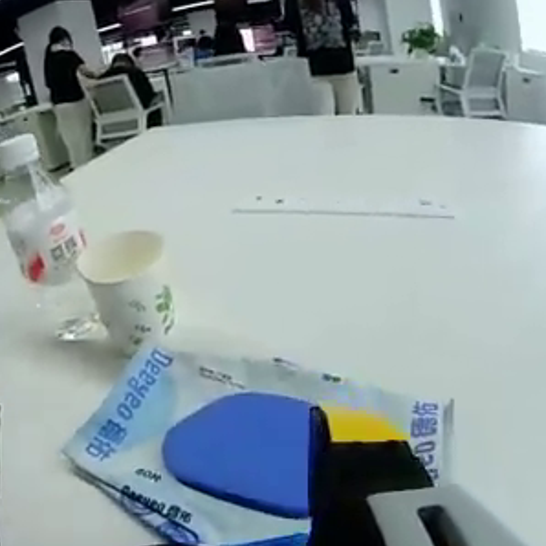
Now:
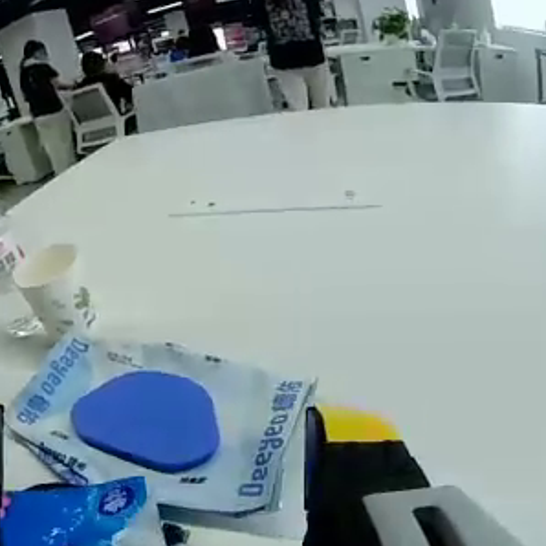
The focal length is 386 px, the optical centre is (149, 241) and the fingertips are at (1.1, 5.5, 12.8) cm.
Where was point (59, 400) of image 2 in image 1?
[139, 427]
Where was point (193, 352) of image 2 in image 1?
[307, 370]
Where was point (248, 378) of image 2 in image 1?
[372, 400]
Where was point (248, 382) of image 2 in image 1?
[373, 404]
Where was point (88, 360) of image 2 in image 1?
[173, 376]
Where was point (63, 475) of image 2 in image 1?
[163, 530]
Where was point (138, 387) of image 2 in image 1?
[243, 412]
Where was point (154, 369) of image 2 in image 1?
[261, 390]
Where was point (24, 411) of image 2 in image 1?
[95, 442]
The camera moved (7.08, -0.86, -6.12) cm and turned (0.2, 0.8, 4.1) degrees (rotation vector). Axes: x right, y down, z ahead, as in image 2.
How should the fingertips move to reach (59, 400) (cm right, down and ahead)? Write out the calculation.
Match in image 1: (139, 427)
Lens distortion: too large to triangulate
Depth by eye ≈ 28.3 cm
Right of the camera ≈ -7.2 cm
Down from the camera ≈ 12.7 cm
Offset = (right, down, depth) - fingertips = (-7.2, 12.7, 28.3) - (1.1, 5.5, 12.8) = (-8.3, 7.2, 15.5) cm
Between the fingers? no
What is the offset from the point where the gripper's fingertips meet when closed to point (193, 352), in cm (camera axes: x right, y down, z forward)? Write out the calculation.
Match in image 1: (307, 370)
Lens distortion: too large to triangulate
Depth by eye ≈ 28.8 cm
Right of the camera ≈ 3.4 cm
Down from the camera ≈ 8.6 cm
Offset = (right, down, depth) - fingertips = (3.4, 8.6, 28.8) - (1.1, 5.5, 12.8) = (2.3, 3.1, 16.0) cm
Between the fingers? no
